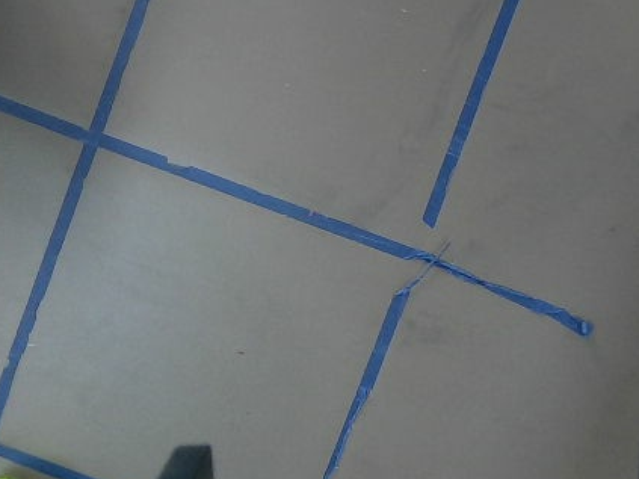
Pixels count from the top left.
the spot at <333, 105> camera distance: 0.487 metres
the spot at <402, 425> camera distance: 0.503 metres
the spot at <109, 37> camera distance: 0.496 metres
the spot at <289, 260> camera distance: 0.500 metres
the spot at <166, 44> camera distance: 0.493 metres
